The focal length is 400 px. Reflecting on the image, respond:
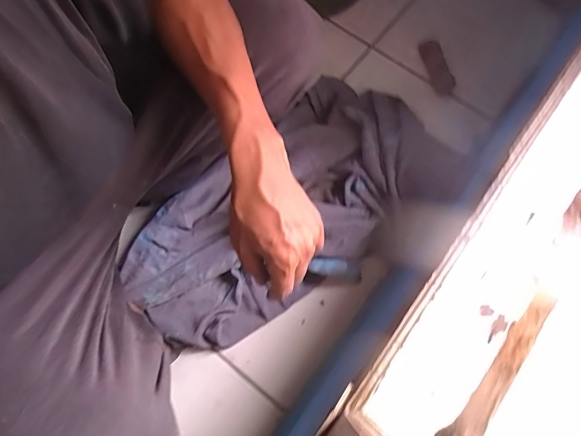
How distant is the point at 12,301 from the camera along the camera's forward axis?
33.0 cm

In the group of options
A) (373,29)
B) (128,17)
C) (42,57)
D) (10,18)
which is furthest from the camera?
(373,29)

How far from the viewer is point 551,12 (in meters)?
0.74

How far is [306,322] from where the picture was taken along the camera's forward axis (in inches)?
25.29

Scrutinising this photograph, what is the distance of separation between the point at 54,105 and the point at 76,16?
6.1cm

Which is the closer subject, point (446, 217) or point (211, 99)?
point (211, 99)

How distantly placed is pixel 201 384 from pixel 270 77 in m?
0.45

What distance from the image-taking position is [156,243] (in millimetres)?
639

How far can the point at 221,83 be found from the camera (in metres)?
0.35

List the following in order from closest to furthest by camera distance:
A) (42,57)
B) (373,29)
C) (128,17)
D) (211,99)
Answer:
(42,57)
(128,17)
(211,99)
(373,29)

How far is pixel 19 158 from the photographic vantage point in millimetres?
255

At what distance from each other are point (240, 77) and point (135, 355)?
10.02 inches

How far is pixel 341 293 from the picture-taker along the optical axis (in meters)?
0.65

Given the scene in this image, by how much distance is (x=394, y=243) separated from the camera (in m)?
0.64

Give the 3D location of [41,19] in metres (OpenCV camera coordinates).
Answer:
(-0.146, -0.116, 0.237)

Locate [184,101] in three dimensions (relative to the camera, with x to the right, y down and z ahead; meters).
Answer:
(-0.104, -0.114, 0.396)

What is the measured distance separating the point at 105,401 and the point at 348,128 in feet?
1.70

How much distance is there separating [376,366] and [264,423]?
11.91 inches

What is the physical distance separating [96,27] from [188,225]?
392 mm

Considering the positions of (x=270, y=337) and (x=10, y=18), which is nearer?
(x=10, y=18)

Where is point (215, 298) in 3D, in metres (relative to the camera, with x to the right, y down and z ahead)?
(-0.117, 0.126, 0.633)

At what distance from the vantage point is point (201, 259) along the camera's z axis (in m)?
0.64

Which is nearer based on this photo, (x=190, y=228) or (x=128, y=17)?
(x=128, y=17)
